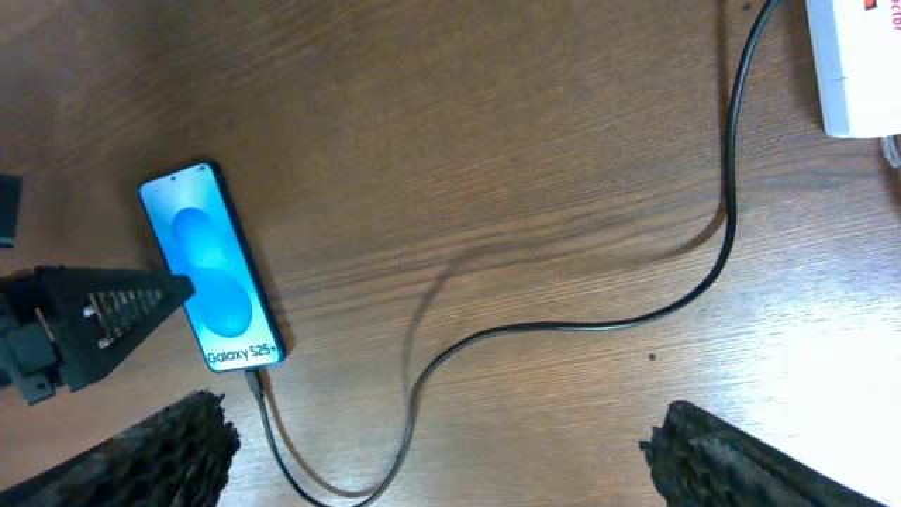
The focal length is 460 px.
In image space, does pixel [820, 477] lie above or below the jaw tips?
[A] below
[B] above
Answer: A
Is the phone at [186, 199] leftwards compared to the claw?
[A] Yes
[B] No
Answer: A
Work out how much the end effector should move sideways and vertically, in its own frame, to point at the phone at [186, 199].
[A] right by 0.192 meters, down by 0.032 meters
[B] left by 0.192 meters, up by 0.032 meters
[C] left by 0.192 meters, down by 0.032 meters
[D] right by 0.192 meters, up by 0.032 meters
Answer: C
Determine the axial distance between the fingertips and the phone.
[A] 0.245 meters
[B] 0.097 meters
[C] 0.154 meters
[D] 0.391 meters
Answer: A
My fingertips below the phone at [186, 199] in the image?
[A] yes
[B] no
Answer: A
